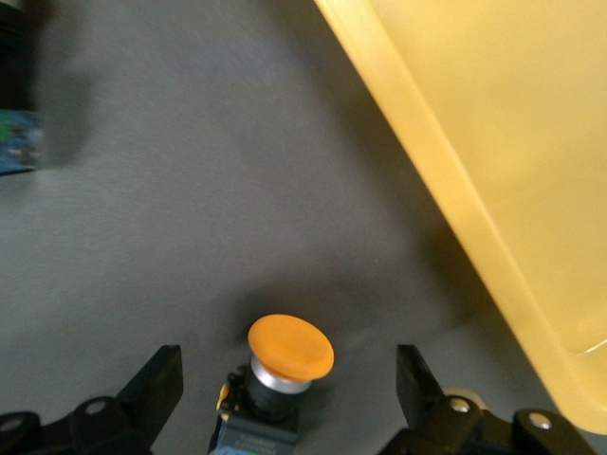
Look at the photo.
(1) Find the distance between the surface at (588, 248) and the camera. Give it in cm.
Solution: ~17.8 centimeters.
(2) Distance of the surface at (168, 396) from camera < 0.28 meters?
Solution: Yes.
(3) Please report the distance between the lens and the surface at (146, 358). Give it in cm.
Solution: ~17.7 centimeters.
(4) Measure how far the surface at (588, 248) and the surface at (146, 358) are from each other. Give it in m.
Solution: ~0.222 meters.
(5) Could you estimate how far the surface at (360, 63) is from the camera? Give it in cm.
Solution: ~12.8 centimeters.
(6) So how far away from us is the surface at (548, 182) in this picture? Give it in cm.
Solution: ~16.9 centimeters.
